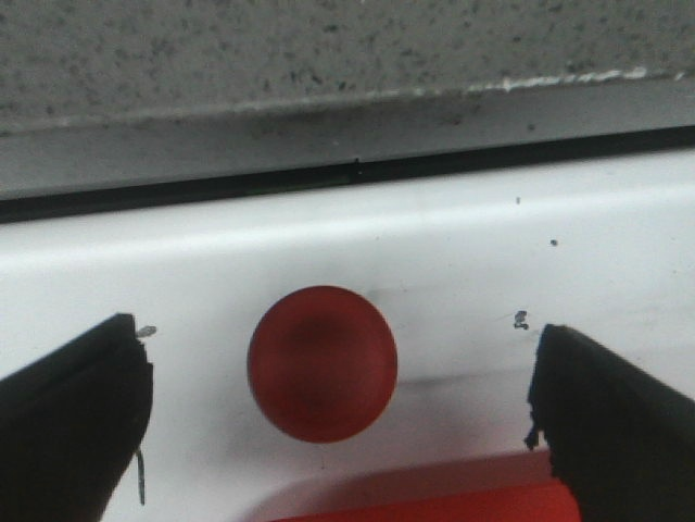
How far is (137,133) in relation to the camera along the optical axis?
5.32 inches

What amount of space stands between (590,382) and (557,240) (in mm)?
151

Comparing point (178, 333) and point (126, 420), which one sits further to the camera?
point (178, 333)

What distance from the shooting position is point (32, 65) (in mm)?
130

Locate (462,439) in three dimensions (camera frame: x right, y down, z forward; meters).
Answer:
(0.042, 0.074, 0.197)

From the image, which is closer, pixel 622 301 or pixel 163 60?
pixel 163 60

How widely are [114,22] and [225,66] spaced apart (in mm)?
30

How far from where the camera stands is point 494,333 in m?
0.212

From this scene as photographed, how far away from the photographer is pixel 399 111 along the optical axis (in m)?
0.141

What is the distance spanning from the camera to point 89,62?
13.1 centimetres

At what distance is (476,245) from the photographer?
22.2 centimetres

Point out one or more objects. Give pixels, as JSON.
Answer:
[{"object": "red cap", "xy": [323, 364]}]

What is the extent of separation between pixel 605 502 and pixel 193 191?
183mm

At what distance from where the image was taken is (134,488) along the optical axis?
0.193m

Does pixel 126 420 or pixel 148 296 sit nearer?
pixel 126 420

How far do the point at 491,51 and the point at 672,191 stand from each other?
143 millimetres

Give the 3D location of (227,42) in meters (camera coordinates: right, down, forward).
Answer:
(-0.030, -0.048, 0.134)

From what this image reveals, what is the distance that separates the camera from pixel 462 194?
8.95 inches
